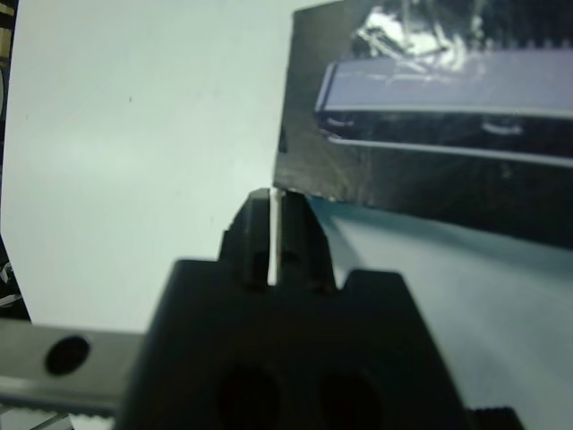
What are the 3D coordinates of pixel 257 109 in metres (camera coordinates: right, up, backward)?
(-0.007, 0.047, -0.115)

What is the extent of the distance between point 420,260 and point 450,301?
1.5cm

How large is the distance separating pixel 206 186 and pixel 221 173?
0.01 m

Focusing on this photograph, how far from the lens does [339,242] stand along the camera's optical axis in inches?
3.83

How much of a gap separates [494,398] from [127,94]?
0.22m

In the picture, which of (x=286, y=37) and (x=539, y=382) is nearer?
(x=539, y=382)

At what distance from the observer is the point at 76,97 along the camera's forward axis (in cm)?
20.4

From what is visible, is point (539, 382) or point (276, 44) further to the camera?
point (276, 44)

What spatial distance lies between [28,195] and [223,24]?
329mm

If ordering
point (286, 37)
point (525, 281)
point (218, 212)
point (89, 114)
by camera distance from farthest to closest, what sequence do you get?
point (89, 114)
point (218, 212)
point (286, 37)
point (525, 281)

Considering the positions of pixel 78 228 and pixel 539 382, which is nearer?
pixel 539 382

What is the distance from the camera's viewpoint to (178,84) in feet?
0.46

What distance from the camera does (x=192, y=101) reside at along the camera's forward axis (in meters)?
0.14

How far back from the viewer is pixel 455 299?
0.08m

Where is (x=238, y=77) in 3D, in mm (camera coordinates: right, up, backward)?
(-16, 62, -118)

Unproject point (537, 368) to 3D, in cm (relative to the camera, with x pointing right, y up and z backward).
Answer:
(7.3, -4.2, -6.9)

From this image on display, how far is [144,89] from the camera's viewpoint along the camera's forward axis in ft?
0.51

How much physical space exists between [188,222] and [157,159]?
1.73 inches

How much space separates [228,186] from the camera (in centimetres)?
13.0

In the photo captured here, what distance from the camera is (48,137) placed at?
24.5 centimetres

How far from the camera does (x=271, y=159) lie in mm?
114

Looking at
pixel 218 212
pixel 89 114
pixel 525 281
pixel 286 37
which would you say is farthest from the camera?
pixel 89 114
